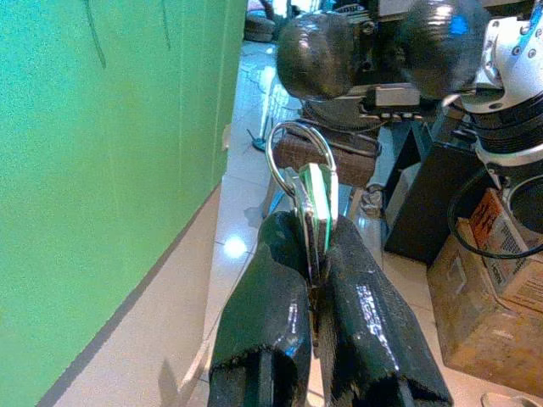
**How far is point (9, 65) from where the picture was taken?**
18.2 centimetres

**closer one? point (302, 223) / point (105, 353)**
point (302, 223)

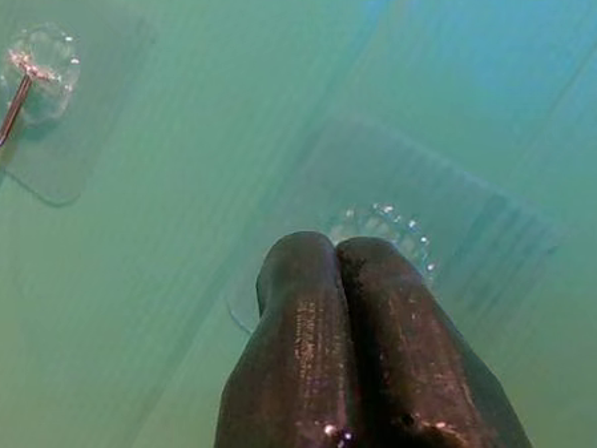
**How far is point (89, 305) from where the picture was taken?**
15.2 centimetres

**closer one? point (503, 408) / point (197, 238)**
point (503, 408)

